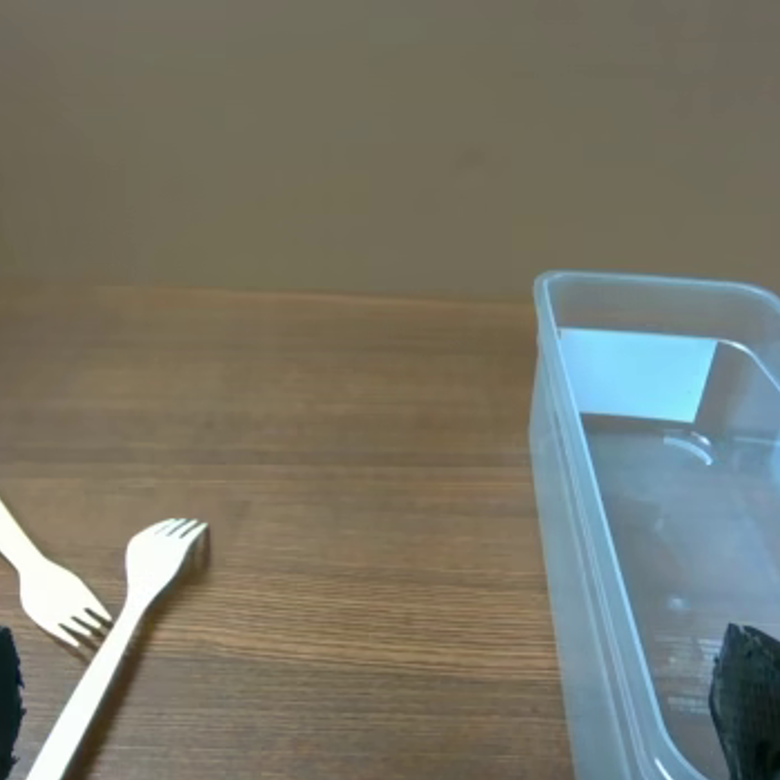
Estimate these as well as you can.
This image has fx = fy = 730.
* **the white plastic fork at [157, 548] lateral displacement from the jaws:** left 9.8 centimetres
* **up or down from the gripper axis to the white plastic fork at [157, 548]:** down
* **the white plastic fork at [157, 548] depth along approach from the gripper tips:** 19.9 centimetres
